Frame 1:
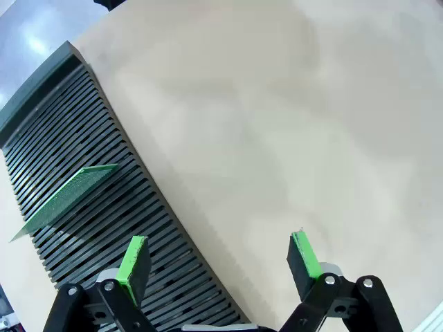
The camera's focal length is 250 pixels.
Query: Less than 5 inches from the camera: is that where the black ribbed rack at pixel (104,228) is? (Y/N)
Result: N
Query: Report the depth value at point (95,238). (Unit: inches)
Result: Approximately 9.2 inches.
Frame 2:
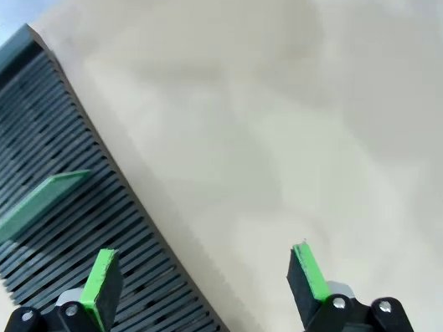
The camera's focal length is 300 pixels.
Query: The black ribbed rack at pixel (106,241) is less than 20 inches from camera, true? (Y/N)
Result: Y
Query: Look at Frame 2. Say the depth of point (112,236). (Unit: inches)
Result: Looks like 9.5 inches.
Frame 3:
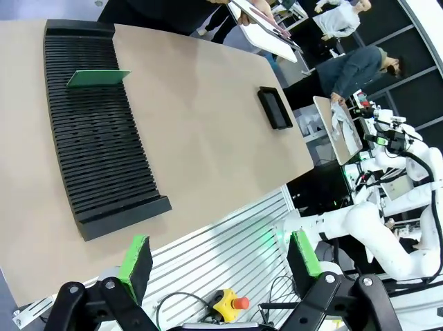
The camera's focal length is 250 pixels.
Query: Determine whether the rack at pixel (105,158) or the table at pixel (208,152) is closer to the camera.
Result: Going with the rack.
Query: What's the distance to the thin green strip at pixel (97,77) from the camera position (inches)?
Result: It's 17.0 inches away.
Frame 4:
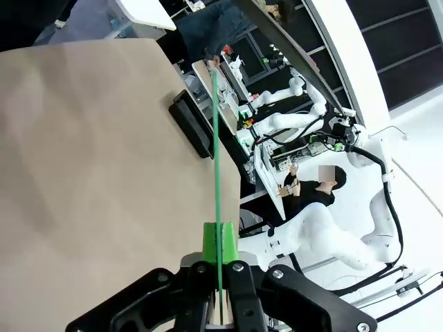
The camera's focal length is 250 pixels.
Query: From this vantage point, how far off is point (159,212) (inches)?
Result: 15.7 inches from the camera.
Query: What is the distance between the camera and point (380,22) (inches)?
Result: Approximately 140.6 inches.
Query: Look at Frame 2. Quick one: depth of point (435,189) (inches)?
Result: 9.9 inches or so.
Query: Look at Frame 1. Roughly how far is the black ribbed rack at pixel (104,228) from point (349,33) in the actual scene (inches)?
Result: It comes to 14.4 inches.
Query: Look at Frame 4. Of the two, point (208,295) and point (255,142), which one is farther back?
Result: Point (255,142) lies farther out.
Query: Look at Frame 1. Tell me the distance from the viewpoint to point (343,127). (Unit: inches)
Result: Depth: 9.6 inches.
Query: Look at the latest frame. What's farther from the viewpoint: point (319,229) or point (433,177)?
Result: That's point (433,177).
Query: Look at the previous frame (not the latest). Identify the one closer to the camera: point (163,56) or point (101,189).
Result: Point (101,189) sits closer.
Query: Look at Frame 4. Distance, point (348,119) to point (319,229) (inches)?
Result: roughly 15.7 inches
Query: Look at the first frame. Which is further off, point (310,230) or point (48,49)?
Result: It would be point (48,49).
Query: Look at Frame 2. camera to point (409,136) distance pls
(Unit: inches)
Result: Point (409,136) sits about 10.2 inches away.
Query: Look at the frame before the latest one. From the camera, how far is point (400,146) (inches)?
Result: It's about 31.1 inches away.
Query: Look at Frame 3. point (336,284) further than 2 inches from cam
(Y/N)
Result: Y
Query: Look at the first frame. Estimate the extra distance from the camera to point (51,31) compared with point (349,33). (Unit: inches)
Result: 46.0 inches.
